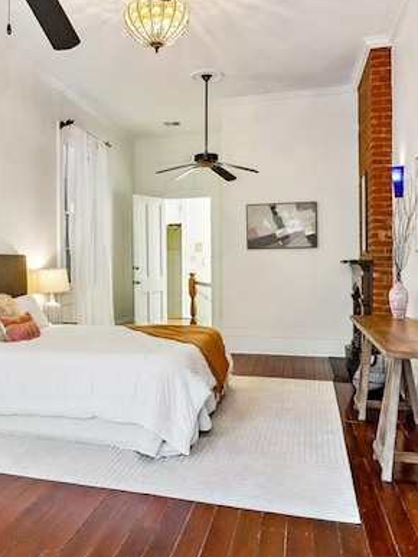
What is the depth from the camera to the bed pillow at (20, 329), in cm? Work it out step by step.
Opposite edges: (2, 331), (38, 324)
True size parallel to the image plane ≈ 27.1 cm
Size in the image = √((38 − 2)² + (331 − 324)²) = 37 px
Focal length ≈ 500 px
Distance = focal length × true size ÷ size in the image = 500 × 27.1 ÷ 37 = 366.2 cm
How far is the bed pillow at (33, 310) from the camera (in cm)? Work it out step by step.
Opposite edges: (19, 296), (45, 328)
True size parallel to the image plane ≈ 36.5 cm
Size in the image = √((45 − 19)² + (328 − 296)²) = 41 px
Distance = focal length × true size ÷ size in the image = 500 × 36.5 ÷ 41 = 445.1 cm
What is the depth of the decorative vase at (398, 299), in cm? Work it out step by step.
Opposite edges: (398, 280), (398, 319)
True size parallel to the image plane ≈ 27.6 cm
Size in the image = 319 − 280 = 39 px
Distance = focal length × true size ÷ size in the image = 500 × 27.6 ÷ 39 = 353.8 cm
